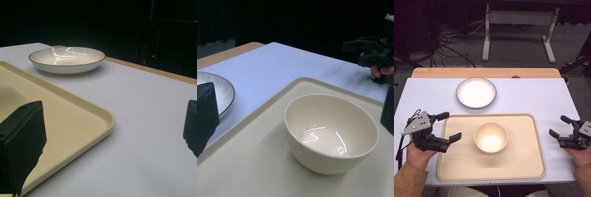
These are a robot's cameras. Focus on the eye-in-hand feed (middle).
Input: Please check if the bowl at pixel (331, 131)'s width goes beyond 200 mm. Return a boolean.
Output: false
